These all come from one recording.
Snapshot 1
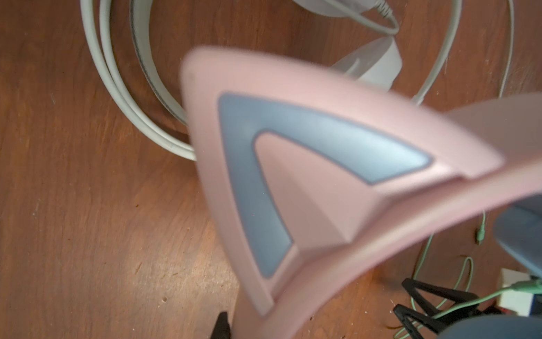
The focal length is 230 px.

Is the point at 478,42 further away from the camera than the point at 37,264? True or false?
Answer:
true
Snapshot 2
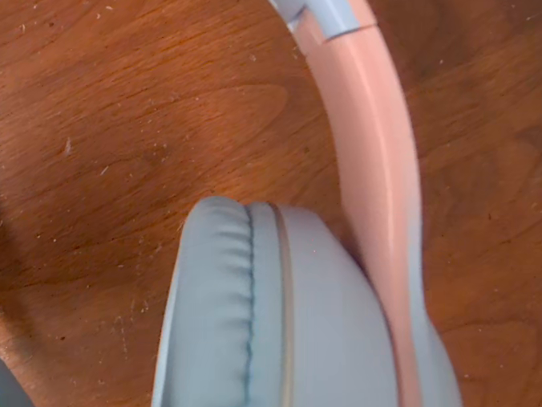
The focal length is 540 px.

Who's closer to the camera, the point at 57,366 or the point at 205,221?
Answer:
the point at 205,221
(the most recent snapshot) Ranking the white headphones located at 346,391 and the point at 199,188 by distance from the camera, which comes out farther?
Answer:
the point at 199,188
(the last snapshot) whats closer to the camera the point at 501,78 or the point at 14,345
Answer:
the point at 14,345
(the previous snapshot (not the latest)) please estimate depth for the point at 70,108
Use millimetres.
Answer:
165 mm
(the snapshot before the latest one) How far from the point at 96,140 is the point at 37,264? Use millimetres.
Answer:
104 mm
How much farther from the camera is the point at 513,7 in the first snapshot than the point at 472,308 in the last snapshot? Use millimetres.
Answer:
154 mm
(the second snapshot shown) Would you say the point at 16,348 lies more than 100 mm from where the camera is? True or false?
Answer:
true
